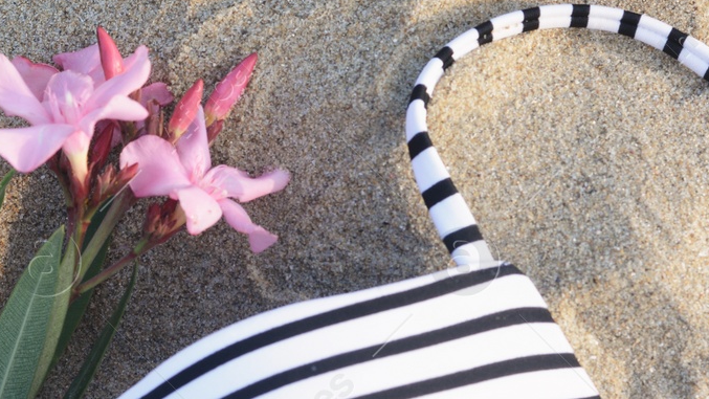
distance camera to the pink flower at (201, 181) = 25 cm
object length the pink flower at (201, 181) = 3 cm
